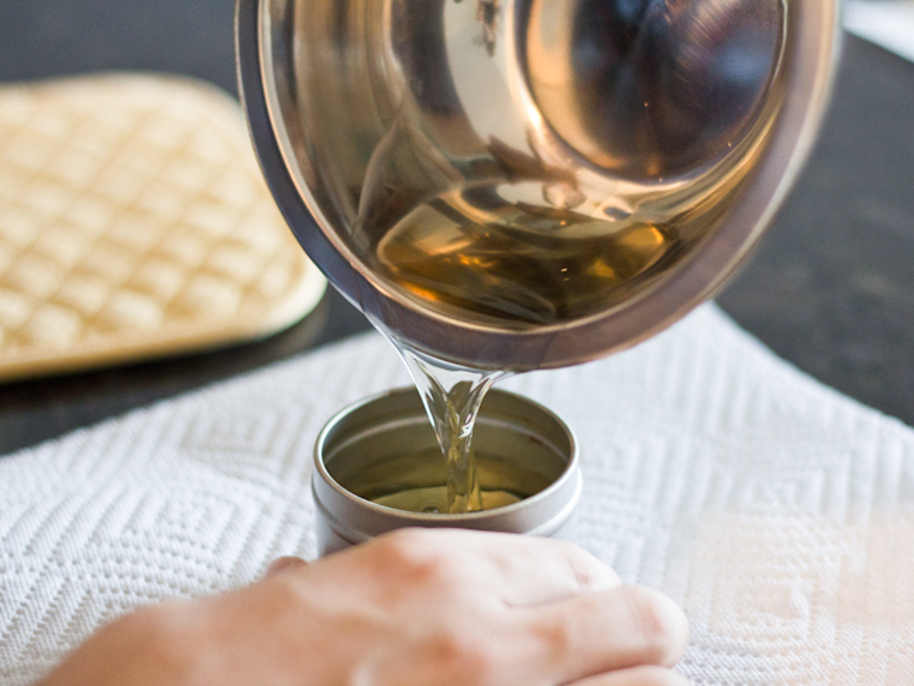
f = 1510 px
The surface at (0, 352) and the silver tin rim at (385, 520) differ in depth, and the closer of them is the silver tin rim at (385, 520).
In this image, the depth of the pouring liquid stream is roughly 36 cm.
The surface at (576, 17) appears at a camera distance of 35 cm.
The 3D distance between the pouring liquid stream at (452, 428) and the silver tin rim at (385, 520) comes to 4 cm.
The range from the camera to the metal tin is 39 cm.
The estimated depth of the surface at (0, 531) from the camera is 40 cm.
